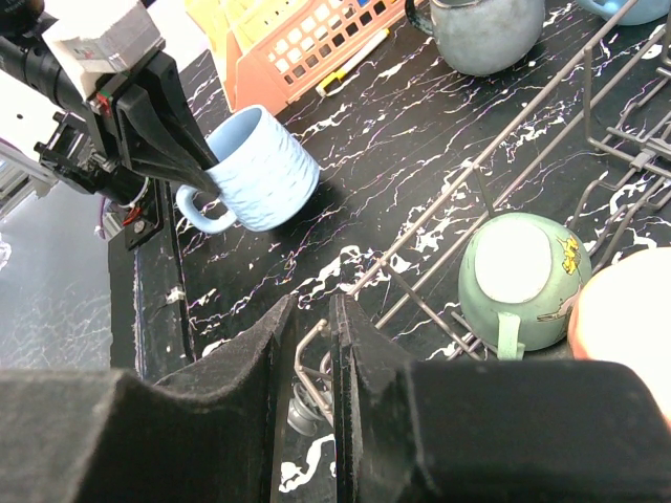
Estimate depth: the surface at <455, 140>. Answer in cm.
39.2 cm

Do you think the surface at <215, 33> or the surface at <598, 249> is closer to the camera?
the surface at <598, 249>

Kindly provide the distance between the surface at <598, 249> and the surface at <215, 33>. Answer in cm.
60.7 cm

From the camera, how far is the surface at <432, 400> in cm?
3.9 cm

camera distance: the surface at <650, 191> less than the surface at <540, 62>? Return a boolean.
true

